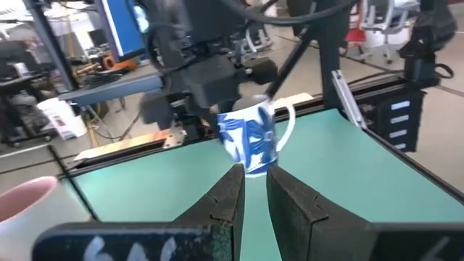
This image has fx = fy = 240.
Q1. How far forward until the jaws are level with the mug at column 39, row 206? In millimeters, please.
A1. The mug at column 39, row 206: 142 mm.

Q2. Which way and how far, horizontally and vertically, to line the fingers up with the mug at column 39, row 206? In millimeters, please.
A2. Go 252 mm to the left and 130 mm down.

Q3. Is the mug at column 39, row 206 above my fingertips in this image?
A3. No.

